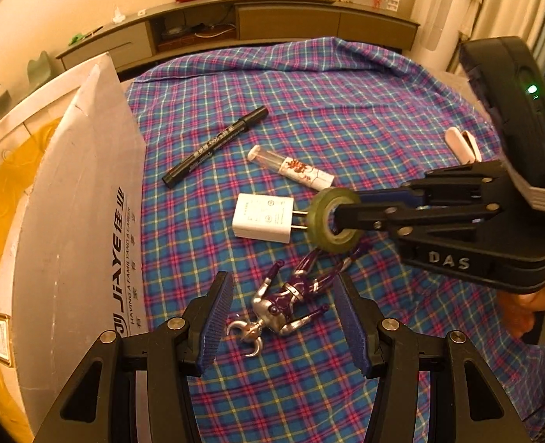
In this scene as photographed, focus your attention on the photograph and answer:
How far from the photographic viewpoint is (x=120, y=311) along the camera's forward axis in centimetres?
11.2

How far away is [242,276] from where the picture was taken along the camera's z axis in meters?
0.169

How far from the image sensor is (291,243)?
18.3cm

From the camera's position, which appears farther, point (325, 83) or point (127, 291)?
point (325, 83)

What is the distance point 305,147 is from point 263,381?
0.685 ft

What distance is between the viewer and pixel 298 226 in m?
0.176

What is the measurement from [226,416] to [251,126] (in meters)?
0.261

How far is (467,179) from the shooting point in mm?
120

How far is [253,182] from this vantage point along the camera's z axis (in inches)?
8.20

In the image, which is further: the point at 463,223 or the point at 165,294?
the point at 165,294

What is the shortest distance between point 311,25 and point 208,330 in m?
1.464

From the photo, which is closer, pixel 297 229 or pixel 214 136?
pixel 297 229

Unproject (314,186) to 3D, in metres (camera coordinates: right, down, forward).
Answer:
(0.035, -0.029, 0.202)

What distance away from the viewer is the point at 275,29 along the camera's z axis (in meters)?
1.001

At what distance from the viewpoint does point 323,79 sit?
0.994ft

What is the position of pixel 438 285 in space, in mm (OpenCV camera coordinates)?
(136, 54, 158)

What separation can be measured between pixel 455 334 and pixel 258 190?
0.580 feet

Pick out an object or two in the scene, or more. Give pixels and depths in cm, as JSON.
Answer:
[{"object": "long low cabinet", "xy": [244, 18], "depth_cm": 91.5}, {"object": "plaid cloth", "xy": [342, 112], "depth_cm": 26.1}]
